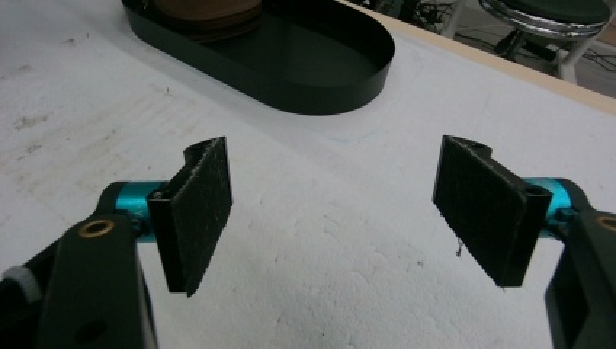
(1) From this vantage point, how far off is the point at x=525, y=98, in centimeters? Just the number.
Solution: 30.7
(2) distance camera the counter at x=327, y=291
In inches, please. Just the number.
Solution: 6.9
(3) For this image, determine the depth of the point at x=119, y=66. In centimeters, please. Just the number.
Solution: 28.6
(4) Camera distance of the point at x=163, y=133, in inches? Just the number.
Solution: 9.4
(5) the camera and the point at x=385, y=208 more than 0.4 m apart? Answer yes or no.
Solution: no
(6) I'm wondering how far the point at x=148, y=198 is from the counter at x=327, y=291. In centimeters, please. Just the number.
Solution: 12.6
